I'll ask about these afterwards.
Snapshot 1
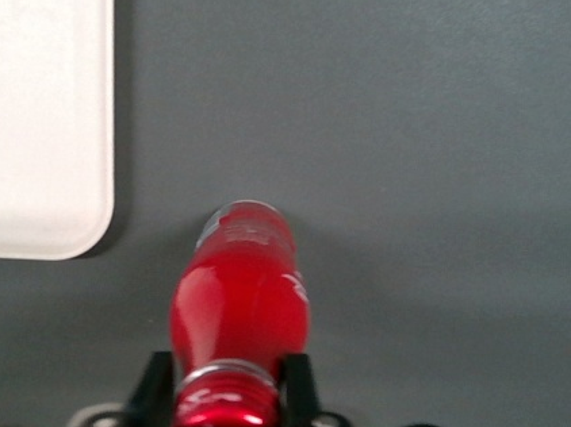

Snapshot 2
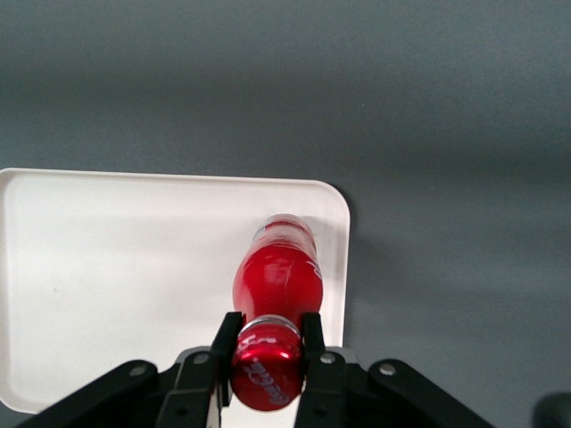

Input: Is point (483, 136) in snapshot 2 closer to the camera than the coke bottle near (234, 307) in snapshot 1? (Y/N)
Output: N
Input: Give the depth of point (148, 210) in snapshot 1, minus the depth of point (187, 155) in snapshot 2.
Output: -4.4 cm
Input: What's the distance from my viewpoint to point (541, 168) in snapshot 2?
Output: Approximately 29.1 cm
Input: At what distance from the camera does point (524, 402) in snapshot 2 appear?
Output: Approximately 30.8 cm
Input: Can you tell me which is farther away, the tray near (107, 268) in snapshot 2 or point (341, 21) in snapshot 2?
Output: The tray near (107, 268) in snapshot 2
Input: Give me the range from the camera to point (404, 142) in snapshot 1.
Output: Approximately 28.9 cm
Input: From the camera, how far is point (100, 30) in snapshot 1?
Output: Approximately 26.2 cm
